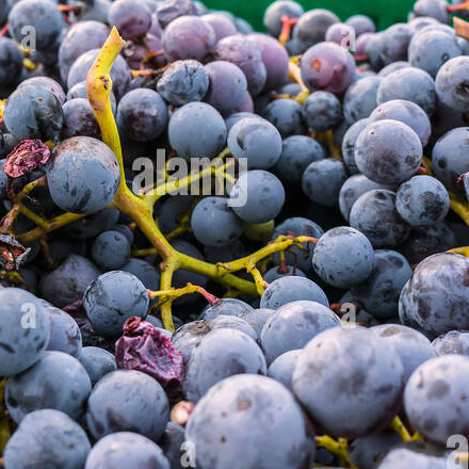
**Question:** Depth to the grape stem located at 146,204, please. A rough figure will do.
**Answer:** approx. 24 centimeters

